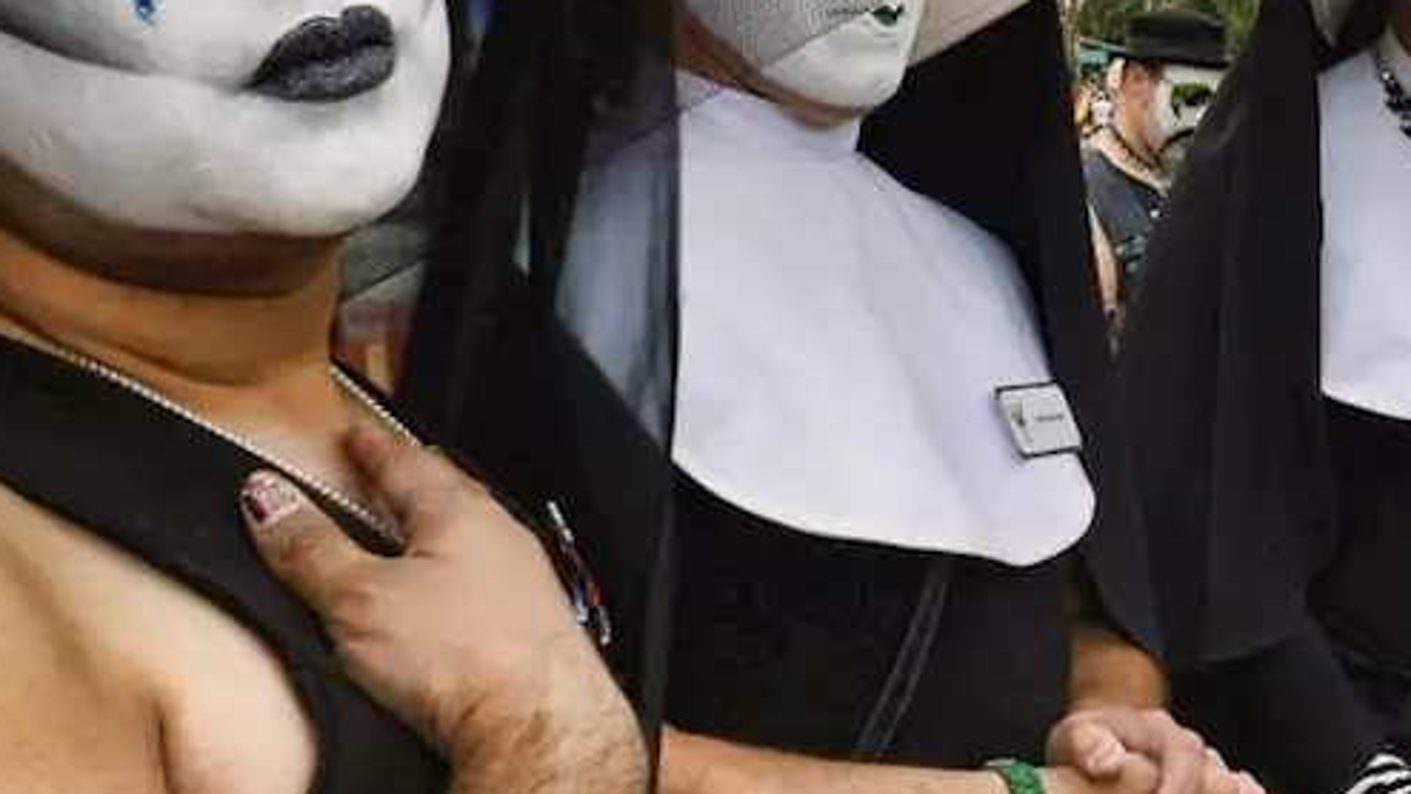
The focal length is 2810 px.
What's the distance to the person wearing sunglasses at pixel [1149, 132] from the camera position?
4877 millimetres

